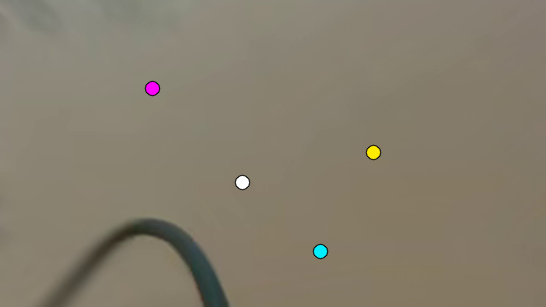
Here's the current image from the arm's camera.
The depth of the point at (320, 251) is 32.7cm.
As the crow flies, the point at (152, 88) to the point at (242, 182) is 6.3cm.
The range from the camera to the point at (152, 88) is 28.6cm.
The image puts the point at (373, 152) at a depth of 31.4cm.
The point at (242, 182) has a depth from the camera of 30.5cm.
